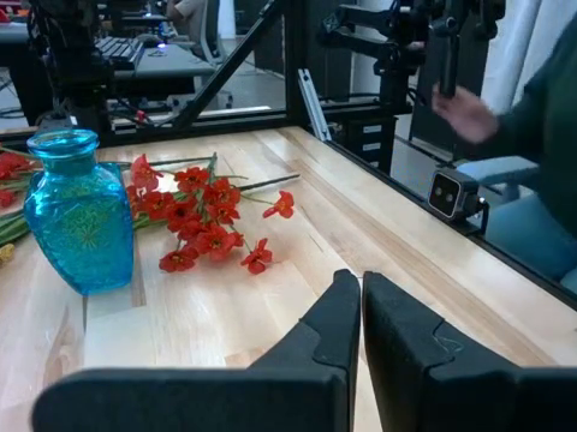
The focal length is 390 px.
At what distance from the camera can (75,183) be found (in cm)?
29.9

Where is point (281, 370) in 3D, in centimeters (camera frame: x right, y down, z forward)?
(-0.1, 1.4, 3.6)

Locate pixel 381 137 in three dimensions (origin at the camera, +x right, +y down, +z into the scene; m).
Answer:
(0.212, -0.178, 0.865)

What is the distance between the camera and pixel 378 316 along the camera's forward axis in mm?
81

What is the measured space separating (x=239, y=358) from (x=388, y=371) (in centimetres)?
22.0

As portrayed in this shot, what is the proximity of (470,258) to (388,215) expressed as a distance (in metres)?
0.111

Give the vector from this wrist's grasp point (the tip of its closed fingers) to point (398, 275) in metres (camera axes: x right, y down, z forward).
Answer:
(0.082, 0.035, 0.245)

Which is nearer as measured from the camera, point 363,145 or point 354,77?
point 363,145

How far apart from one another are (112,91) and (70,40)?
10.8cm

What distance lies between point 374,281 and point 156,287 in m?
0.290

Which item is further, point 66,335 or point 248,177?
point 248,177

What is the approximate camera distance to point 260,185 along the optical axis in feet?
1.711

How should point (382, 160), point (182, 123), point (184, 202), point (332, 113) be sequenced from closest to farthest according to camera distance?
point (184, 202)
point (182, 123)
point (332, 113)
point (382, 160)

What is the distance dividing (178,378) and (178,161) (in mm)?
597

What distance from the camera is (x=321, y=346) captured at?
0.064 m

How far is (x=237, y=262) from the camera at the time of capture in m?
0.378

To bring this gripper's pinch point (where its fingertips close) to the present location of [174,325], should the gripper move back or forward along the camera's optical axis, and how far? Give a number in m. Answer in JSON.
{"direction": "forward", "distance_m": 0.199}

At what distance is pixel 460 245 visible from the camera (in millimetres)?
391

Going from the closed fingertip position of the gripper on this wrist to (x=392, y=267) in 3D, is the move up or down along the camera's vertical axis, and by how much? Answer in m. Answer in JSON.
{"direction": "down", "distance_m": 0.029}

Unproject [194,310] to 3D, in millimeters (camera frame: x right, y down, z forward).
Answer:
(-75, 76, 321)

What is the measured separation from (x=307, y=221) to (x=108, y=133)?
42.3 centimetres

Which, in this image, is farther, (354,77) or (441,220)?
(354,77)

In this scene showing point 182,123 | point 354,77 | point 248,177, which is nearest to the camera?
point 248,177

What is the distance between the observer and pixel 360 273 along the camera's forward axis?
356mm

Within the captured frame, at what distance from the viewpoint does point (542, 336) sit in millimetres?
278

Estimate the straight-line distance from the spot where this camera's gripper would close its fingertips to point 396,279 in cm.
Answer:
25.4

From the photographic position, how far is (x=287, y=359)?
2.37 inches
